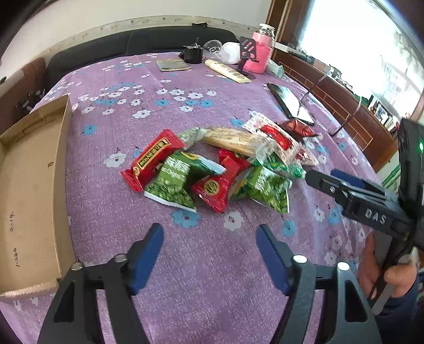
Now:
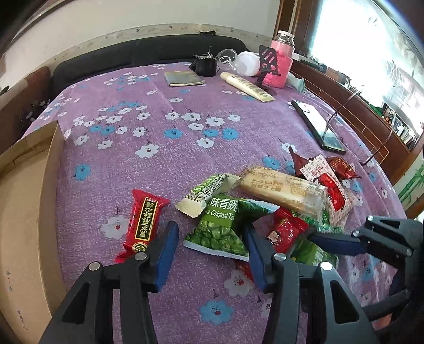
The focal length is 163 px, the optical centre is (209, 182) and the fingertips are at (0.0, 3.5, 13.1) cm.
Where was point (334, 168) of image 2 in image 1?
[289, 127]
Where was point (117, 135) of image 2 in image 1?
[118, 105]
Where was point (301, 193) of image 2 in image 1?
[247, 140]
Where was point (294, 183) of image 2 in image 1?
[244, 135]
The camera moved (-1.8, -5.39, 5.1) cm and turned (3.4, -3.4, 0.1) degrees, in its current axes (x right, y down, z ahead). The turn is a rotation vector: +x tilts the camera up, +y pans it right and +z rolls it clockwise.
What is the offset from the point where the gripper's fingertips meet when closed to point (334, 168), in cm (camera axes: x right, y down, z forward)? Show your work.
In image 1: (289, 127)
Lens distortion: too large to triangulate
Depth ≈ 15.6 cm
Right of the camera ≈ 15.2 cm
Down from the camera ≈ -1.7 cm
Offset = (right, down, depth) - fingertips = (15.2, -1.7, 15.6) - (0.0, 3.5, 13.1) = (15.2, -5.2, 2.5) cm
Between the fingers? no
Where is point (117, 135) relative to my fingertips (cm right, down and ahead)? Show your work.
In image 1: (118, 105)
Lens distortion: too large to triangulate
Depth ≈ 18.6 cm
Right of the camera ≈ -12.3 cm
Down from the camera ≈ -6.2 cm
Offset = (right, down, depth) - fingertips = (-12.3, -6.2, 18.6) - (0.0, 3.5, 13.1) = (-12.3, -9.7, 5.5) cm
Between the fingers? no
